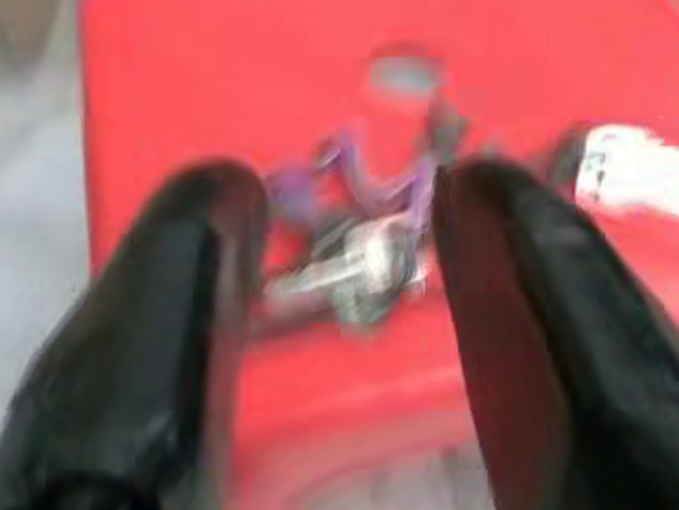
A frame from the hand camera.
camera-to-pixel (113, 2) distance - 32 cm
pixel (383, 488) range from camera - 66 cm
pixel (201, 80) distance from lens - 30 cm
